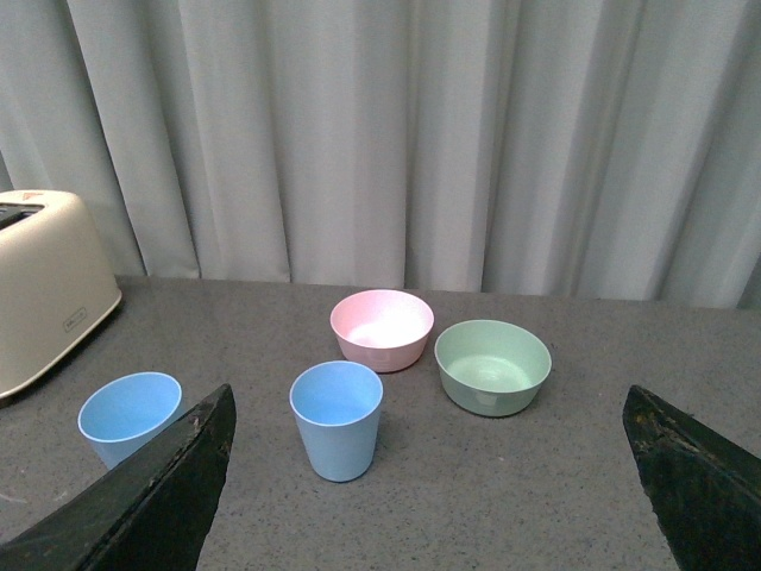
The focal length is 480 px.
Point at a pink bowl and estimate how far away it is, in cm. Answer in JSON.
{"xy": [382, 328], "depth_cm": 60.0}
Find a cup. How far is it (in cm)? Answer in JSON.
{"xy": [129, 415], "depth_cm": 39.8}
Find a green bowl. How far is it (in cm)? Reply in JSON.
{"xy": [492, 365], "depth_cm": 53.6}
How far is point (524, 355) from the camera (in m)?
0.518
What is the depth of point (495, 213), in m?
0.665
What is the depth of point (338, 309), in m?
0.563
